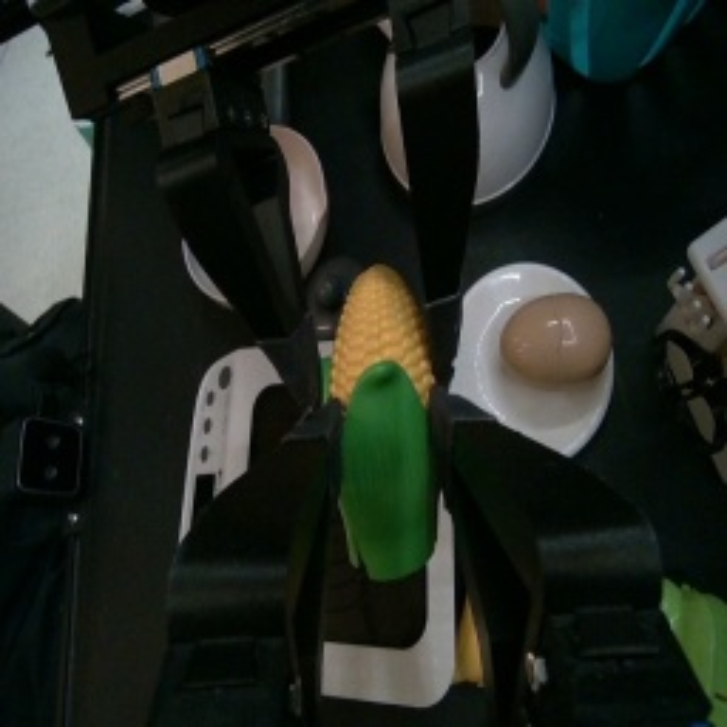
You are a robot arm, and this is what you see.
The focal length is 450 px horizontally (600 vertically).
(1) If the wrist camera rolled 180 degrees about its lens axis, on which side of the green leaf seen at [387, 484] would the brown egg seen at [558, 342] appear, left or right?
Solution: left
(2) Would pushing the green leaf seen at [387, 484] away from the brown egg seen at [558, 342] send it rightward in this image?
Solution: no
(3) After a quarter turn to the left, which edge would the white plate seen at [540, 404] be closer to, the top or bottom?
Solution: top
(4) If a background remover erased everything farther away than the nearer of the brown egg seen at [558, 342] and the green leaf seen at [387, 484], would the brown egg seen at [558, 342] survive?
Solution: no
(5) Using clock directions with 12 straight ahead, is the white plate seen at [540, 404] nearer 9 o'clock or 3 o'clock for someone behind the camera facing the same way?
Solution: 3 o'clock
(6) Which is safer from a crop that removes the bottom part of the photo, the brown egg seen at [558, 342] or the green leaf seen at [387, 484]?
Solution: the brown egg
